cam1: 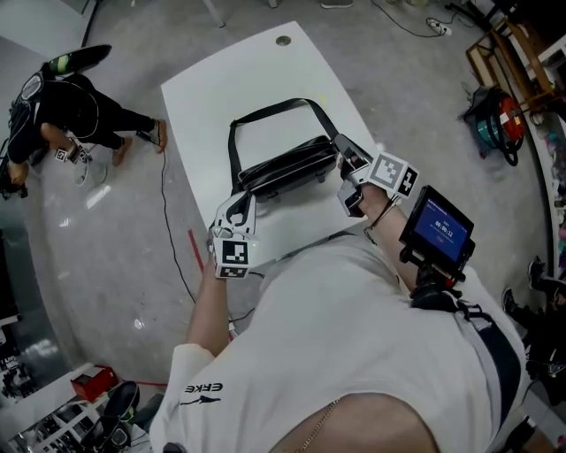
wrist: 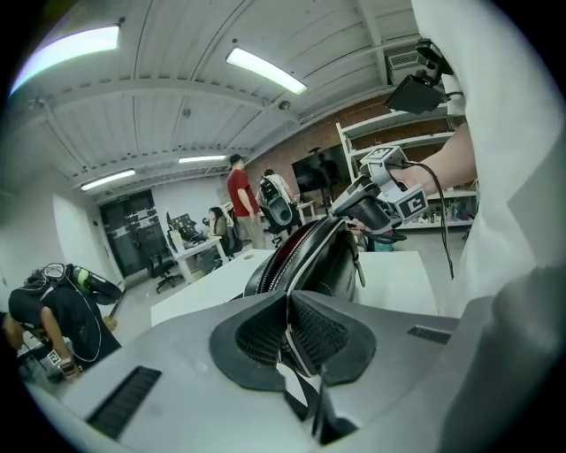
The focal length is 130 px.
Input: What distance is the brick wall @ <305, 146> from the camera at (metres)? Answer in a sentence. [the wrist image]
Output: The z-distance from the camera to the brick wall @ <305, 146> is 2.87 meters.
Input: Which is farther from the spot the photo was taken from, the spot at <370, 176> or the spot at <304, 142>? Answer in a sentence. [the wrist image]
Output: In terms of distance to the camera, between the spot at <370, 176> and the spot at <304, 142> the larger belongs to the spot at <304, 142>.
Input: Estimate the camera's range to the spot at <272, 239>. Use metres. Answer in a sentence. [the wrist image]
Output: From the lens, the spot at <272, 239> is about 3.47 meters away.
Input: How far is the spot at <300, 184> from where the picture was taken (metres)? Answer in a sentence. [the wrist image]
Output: The image puts the spot at <300, 184> at a depth of 2.91 meters.
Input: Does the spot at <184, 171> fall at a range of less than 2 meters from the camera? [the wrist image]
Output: No.
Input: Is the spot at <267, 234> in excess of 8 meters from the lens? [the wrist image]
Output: No.
